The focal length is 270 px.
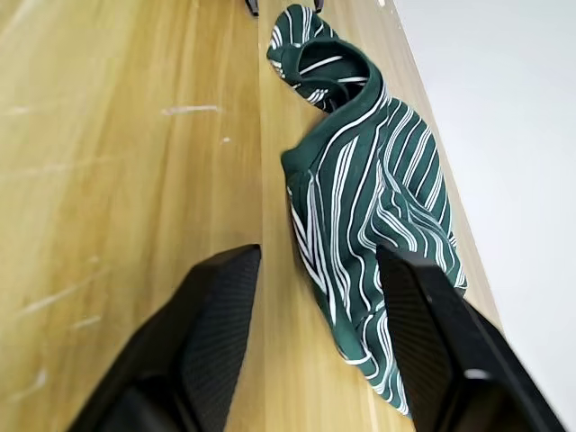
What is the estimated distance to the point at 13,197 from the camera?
0.306 feet

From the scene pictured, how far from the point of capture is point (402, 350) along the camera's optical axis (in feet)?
0.246

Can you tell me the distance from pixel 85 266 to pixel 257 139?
12.2 cm

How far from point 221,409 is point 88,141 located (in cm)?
11.5

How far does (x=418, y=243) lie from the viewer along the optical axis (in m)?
0.227

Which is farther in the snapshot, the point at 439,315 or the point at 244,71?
the point at 244,71

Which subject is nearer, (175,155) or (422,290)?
(422,290)

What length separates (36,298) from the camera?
89mm

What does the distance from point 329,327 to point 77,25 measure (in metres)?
0.203

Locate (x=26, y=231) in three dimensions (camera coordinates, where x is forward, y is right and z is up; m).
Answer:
(0.093, -0.092, -0.001)

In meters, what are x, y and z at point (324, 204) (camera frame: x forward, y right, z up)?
(0.176, 0.019, 0.016)

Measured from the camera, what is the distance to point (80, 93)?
11.8cm

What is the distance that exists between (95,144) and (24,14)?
0.065m

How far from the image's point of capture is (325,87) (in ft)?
0.763

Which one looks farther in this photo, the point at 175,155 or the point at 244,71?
the point at 244,71

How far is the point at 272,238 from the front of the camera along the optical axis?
16.1 cm

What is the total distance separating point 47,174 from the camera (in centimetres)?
10.1
